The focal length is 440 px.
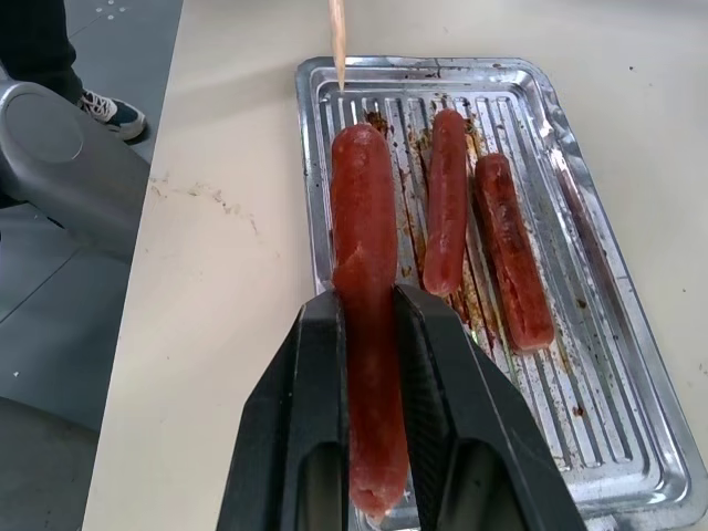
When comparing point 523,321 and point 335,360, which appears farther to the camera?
point 523,321

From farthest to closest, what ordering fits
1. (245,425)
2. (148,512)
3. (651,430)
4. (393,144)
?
(393,144)
(651,430)
(148,512)
(245,425)

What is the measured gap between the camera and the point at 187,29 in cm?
24.3

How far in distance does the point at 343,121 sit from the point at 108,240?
0.278m

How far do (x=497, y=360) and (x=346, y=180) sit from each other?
13.0cm

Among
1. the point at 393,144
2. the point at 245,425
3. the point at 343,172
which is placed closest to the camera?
the point at 245,425

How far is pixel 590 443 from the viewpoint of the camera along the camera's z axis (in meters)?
0.183

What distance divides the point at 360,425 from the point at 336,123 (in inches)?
6.83

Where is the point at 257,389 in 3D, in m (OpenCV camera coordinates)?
(-0.014, 0.019, 0.065)

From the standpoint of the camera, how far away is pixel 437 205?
0.668 feet

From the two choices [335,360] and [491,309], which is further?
[491,309]

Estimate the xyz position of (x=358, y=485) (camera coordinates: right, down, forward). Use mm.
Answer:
(2, 46, 91)

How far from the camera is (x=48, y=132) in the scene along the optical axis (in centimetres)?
32.9

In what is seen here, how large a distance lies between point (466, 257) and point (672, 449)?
116 millimetres

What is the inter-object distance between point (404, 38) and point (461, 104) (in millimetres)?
62

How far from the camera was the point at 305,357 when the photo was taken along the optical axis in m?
0.068

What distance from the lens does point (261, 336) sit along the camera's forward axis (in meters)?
0.183

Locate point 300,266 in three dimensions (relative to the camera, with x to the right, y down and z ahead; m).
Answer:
(-0.022, 0.001, 0.199)

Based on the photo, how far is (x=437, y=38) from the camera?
27.0 centimetres

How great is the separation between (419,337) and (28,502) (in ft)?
1.082

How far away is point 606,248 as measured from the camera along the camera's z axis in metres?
0.211

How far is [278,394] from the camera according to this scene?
0.211 ft
